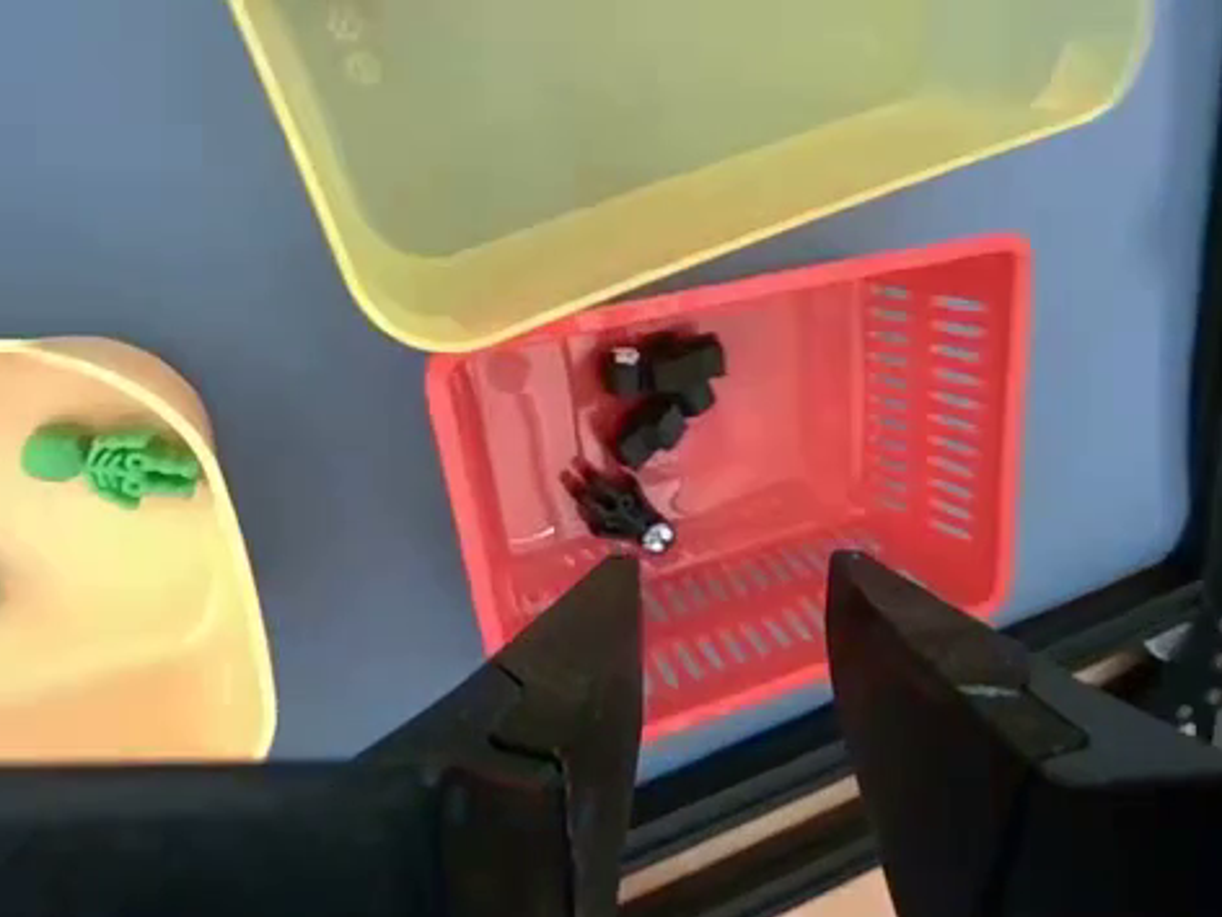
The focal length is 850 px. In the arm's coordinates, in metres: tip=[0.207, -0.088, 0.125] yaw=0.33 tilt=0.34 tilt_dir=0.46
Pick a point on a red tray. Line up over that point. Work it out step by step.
Red tray: pixel (741, 459)
Going straight down, the gripper lands at: (526, 383)
Offset right in the picture ≈ 0.068 m
Offset up in the picture ≈ -0.031 m
Picture right, in the arm's axes = (cos(yaw), sin(yaw)) = (cos(0.33), sin(0.33)) = (0.946, 0.324)
Picture up, in the arm's axes = (-sin(yaw), cos(yaw)) = (-0.324, 0.946)
Move = offset right × picture right + offset up × picture up = 0.068 × (0.946, 0.324) + (-0.031) × (-0.324, 0.946) = (0.074, -0.007) m
Target = tip + move = (0.207, -0.088) + (0.074, -0.007) = (0.281, -0.095) m
Length of the move = √(0.074² + (-0.007)²) = 0.074 m
Lined up before the move (within 0.02 m)? 0.074 ≥ 0.02, so no
